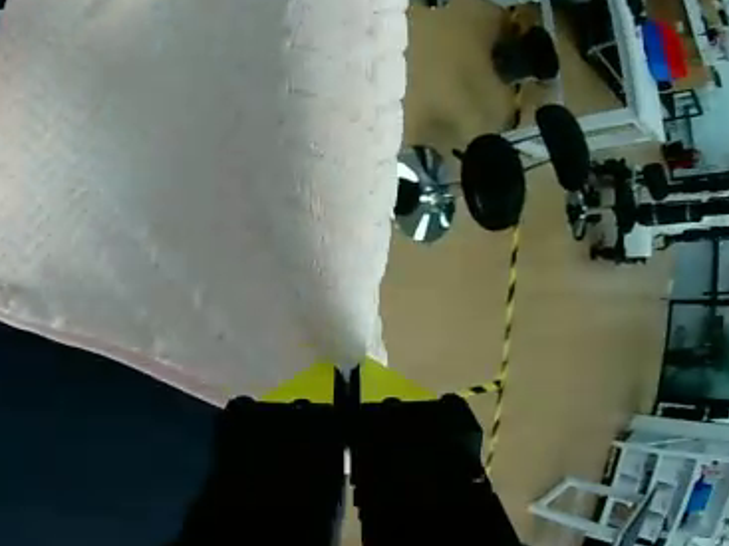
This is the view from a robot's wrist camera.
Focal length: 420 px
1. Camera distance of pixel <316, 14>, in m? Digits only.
0.133
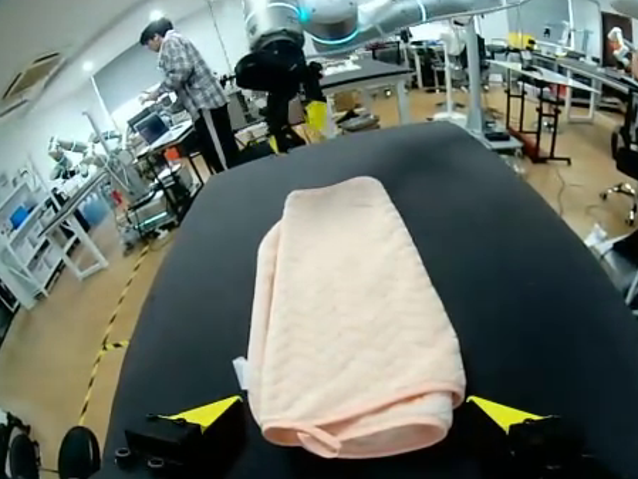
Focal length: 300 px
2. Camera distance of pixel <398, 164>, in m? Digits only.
0.552
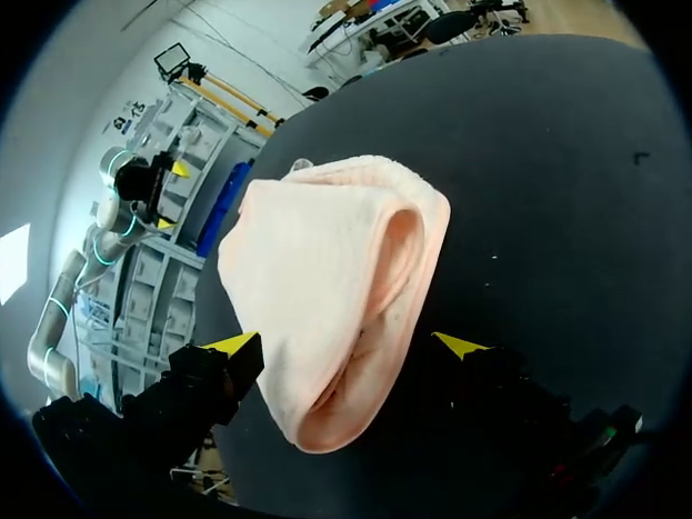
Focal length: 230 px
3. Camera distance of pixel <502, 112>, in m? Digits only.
0.120
